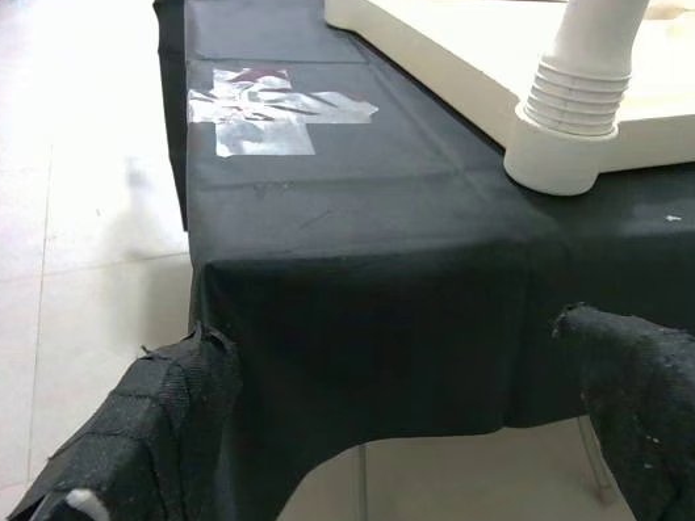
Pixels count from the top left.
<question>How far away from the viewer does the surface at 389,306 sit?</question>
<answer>25.3 centimetres</answer>
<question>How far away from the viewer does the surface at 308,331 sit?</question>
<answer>24.6 centimetres</answer>
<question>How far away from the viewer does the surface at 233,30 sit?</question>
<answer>50.1 centimetres</answer>
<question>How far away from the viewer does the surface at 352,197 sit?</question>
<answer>28.0 centimetres</answer>
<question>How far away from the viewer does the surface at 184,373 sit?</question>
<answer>8.3 centimetres</answer>
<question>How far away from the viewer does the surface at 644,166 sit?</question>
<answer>34.4 centimetres</answer>
